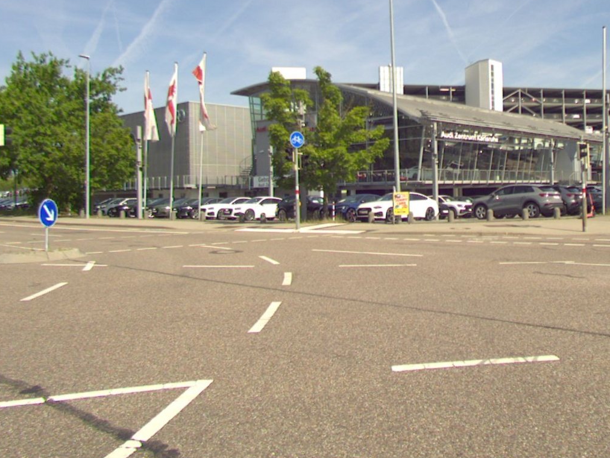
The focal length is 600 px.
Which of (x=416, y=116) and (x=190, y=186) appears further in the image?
(x=190, y=186)

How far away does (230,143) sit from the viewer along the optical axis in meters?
72.4

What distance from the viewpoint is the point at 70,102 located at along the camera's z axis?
51060 mm

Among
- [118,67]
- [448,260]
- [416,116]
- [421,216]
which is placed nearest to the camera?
[448,260]

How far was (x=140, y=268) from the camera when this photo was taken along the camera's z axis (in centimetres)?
1213

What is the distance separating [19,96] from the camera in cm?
4866

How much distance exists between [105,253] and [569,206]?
21.6 m

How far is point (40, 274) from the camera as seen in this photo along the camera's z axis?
454 inches

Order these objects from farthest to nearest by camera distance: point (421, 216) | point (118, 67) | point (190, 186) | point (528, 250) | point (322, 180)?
point (190, 186), point (118, 67), point (421, 216), point (322, 180), point (528, 250)

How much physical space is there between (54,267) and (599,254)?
36.9 ft

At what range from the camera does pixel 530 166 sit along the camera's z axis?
185 feet

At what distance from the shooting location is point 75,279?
1076cm

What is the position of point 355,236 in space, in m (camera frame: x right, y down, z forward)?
(1.72, 0.25, 20.33)

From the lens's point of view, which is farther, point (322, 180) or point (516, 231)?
point (322, 180)

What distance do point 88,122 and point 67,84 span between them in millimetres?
7070

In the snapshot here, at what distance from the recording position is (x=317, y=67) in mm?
26477

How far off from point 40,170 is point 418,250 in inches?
1555

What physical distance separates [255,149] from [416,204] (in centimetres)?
3401

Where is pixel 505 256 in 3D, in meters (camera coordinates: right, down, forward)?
(4.27, 0.60, 12.47)

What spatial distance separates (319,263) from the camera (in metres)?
12.0

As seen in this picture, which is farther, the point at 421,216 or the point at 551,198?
the point at 421,216

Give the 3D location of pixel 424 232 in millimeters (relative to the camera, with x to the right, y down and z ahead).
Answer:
(4147, 109, 20560)

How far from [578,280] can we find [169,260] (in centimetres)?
837
